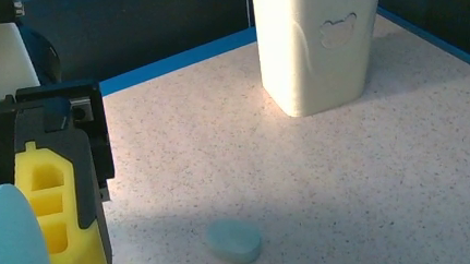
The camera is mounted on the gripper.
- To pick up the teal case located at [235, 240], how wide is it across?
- 5.7 cm
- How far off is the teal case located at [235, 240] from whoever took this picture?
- 44.4 cm
